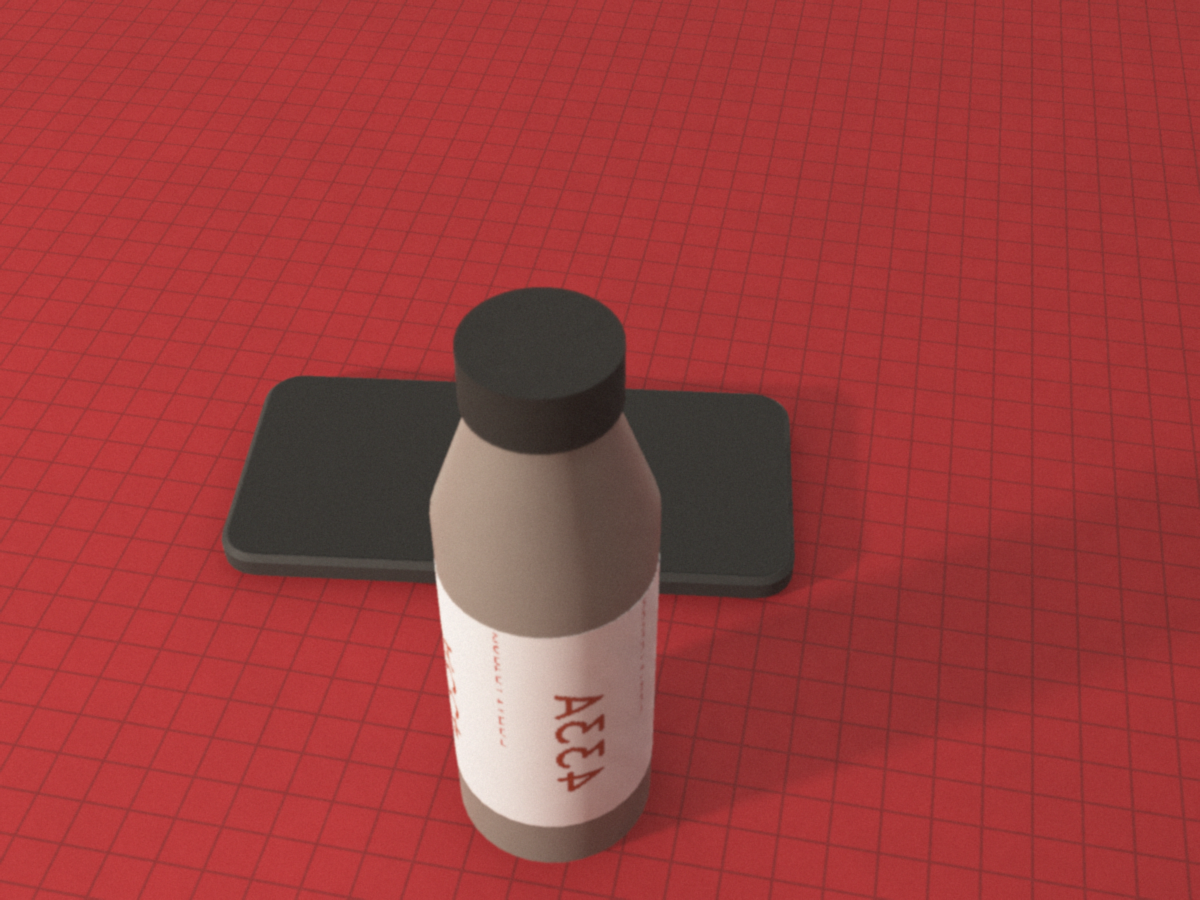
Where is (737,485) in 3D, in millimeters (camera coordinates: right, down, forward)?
(37, 10, 416)

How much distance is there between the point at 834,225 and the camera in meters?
0.514

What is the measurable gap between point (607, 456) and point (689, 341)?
204 mm

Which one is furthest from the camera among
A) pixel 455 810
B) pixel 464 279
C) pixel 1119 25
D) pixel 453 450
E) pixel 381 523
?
pixel 1119 25

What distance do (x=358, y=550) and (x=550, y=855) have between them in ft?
0.330

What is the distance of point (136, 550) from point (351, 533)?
59 mm

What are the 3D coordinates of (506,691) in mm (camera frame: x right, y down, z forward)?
(-18, 47, 301)

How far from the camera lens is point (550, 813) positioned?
329 mm

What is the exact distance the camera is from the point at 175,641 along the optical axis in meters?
0.388

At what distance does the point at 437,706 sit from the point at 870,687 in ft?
0.349

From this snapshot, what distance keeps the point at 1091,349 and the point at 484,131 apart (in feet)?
0.744

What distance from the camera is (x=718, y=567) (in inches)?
15.55

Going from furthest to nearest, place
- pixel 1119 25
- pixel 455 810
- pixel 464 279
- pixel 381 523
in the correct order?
pixel 1119 25 > pixel 464 279 > pixel 381 523 > pixel 455 810

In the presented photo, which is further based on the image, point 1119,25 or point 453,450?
point 1119,25

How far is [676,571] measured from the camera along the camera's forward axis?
39.4cm

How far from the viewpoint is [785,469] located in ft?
1.380

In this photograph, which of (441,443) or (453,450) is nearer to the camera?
(453,450)

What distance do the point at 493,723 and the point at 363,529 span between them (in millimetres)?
107

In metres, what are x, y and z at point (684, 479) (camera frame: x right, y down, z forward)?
(0.023, 0.008, 0.418)

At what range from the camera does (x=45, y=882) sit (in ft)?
1.115

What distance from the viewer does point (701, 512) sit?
40.9 cm

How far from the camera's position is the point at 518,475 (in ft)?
0.881
